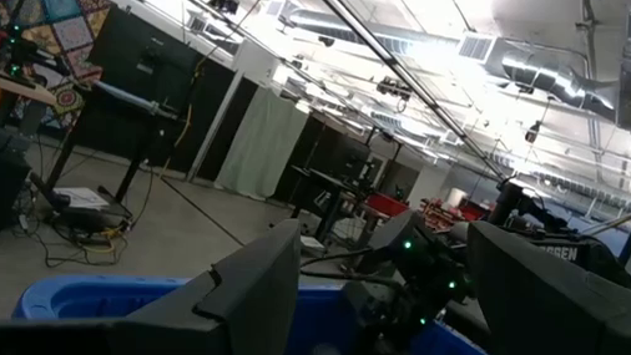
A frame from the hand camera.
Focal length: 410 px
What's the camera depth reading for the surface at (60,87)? 2.71 metres
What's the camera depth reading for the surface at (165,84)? 3.14 metres
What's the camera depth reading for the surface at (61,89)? 2.72 metres
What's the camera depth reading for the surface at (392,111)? 5.48 metres
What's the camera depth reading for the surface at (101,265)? 2.62 metres
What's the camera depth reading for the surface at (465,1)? 3.35 metres
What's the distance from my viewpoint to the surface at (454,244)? 0.51 metres
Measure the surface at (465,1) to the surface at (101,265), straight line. 3.42 metres
